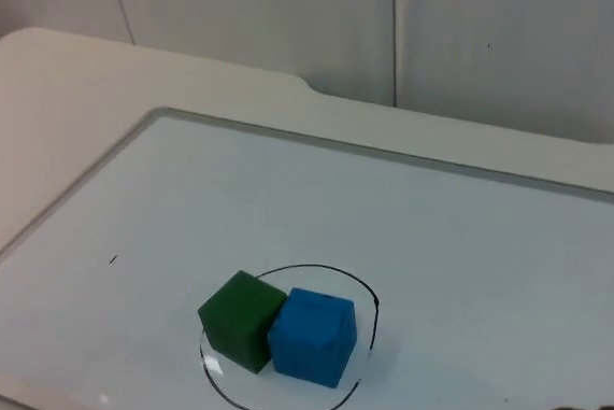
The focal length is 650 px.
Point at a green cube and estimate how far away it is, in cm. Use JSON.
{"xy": [238, 316], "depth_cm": 47.9}
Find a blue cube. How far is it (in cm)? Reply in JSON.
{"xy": [312, 334], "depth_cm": 45.6}
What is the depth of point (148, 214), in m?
0.648
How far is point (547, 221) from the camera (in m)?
0.600
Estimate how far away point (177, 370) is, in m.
0.513
